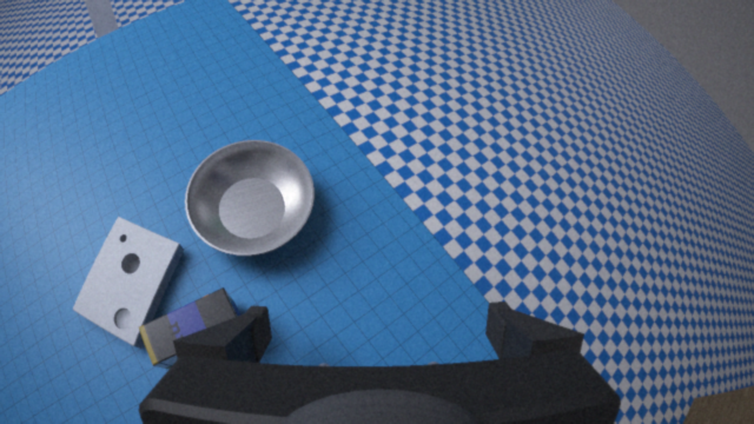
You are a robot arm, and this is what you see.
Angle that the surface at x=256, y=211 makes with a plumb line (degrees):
90
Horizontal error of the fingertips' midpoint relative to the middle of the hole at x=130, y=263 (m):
0.150
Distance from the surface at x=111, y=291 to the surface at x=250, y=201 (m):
0.109
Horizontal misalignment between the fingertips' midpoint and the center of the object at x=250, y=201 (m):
0.110
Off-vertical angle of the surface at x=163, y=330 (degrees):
90
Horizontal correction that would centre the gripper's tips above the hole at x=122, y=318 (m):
0.145
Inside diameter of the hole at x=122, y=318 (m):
0.013
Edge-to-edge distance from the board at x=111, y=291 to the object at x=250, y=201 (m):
0.015
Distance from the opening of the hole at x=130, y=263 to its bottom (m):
0.009
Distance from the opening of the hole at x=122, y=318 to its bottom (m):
0.003
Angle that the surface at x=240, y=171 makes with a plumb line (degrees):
60
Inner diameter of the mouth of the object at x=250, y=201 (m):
0.079
